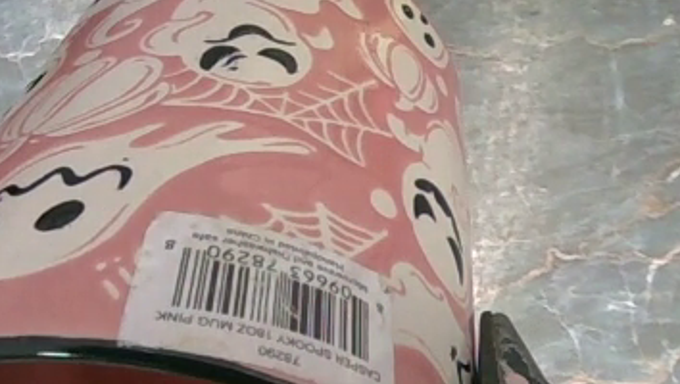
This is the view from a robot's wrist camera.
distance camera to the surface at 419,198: 11.9cm.
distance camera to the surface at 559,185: 33.2cm.
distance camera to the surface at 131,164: 10.2cm.
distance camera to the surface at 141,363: 8.1cm.
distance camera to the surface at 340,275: 9.6cm.
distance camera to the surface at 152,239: 9.1cm.
